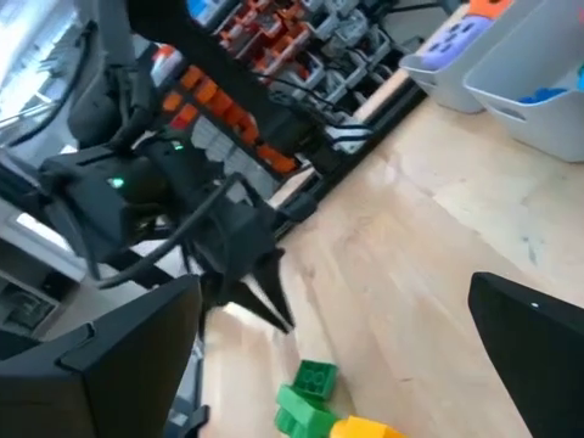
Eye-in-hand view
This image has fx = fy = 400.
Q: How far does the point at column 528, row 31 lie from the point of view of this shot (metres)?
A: Roughly 0.39 m from the viewpoint.
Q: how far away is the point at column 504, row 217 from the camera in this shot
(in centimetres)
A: About 36 cm from the camera.
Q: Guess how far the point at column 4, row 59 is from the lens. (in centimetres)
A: Close to 393 cm.
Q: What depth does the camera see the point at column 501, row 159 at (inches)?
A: Maybe 16 in.
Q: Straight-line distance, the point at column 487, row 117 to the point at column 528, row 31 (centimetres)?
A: Best guess: 11 cm.
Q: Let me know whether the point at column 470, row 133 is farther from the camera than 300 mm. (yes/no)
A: yes
